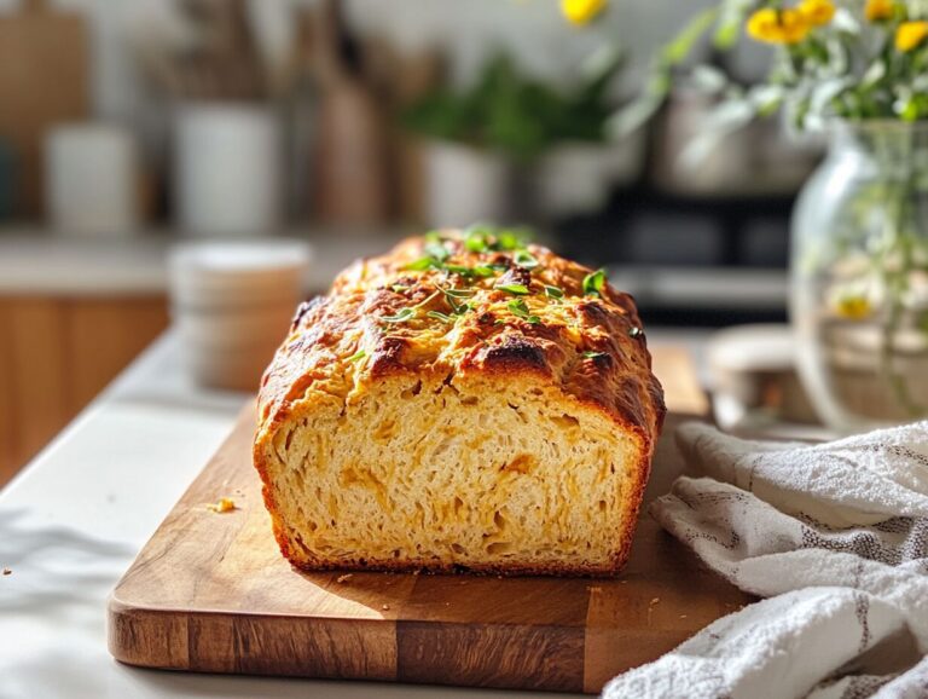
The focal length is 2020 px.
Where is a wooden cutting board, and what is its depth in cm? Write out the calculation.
Pixel: (404, 617)
Edges: (114, 598), (747, 598)
Size in pixels = 747 - 114 = 633 px
Real size: about 18.2 cm
Depth = focal length * real size / size in pixels = 2020 * 18.2 / 633 = 58.1 cm
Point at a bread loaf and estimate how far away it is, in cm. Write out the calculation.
Pixel: (460, 414)
Edges: (257, 439), (660, 388)
Size in pixels = sqrt((660 - 257)^2 + (439 - 388)^2) = 406 px
Real size: about 12.3 cm
Depth = focal length * real size / size in pixels = 2020 * 12.3 / 406 = 61.2 cm
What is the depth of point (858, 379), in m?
0.783
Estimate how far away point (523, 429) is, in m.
0.602
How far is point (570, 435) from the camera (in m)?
0.601
